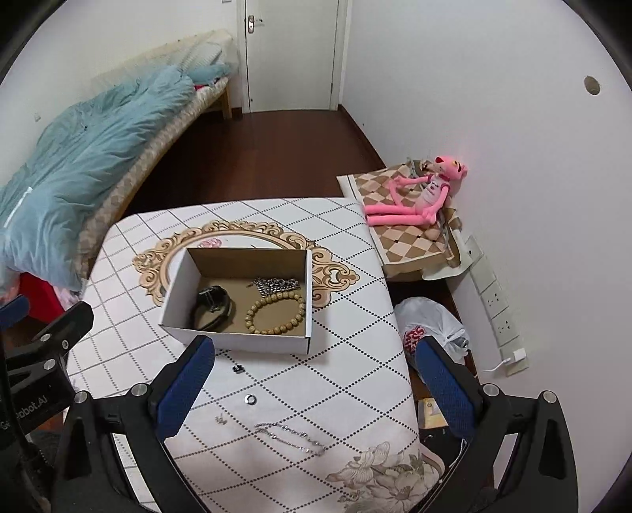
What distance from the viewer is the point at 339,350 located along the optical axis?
309 millimetres

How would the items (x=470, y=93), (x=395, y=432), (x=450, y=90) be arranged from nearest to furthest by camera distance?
(x=395, y=432), (x=470, y=93), (x=450, y=90)

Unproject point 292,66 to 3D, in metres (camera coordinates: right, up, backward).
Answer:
(-0.190, 1.812, -1.625)

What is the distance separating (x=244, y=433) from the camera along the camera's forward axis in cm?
23.8

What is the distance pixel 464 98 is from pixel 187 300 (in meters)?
0.912

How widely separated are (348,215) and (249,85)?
2146 millimetres

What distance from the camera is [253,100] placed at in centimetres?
187.2

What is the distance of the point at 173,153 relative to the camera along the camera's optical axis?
1.481 meters

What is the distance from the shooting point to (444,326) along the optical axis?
2.054 feet

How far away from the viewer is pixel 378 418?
0.254 metres

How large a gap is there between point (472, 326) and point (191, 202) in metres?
1.368

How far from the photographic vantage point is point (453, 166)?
628 millimetres

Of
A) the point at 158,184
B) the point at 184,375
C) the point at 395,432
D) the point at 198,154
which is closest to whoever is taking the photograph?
the point at 184,375

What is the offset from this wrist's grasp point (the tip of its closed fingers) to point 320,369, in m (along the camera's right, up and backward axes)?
(0.008, -0.093, -0.164)

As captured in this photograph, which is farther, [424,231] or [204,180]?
[204,180]

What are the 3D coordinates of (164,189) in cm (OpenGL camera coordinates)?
(-89.2, 47.2, -120.8)

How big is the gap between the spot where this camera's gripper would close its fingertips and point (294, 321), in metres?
0.197

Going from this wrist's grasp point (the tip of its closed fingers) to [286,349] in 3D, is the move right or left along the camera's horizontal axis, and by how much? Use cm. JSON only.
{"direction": "left", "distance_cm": 3.5}

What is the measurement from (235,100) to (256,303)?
233.1 centimetres

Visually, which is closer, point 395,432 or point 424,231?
point 395,432

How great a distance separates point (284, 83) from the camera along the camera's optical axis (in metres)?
1.772

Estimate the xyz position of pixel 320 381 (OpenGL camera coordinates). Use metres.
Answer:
(0.008, -0.142, -0.284)

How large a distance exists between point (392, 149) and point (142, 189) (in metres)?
1.525

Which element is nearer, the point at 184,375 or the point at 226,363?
the point at 184,375

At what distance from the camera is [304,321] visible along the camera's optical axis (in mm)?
330

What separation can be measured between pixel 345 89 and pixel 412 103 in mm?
1287

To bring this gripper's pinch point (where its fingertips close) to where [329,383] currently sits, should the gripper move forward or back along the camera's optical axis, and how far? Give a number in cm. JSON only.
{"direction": "forward", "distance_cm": 15.3}
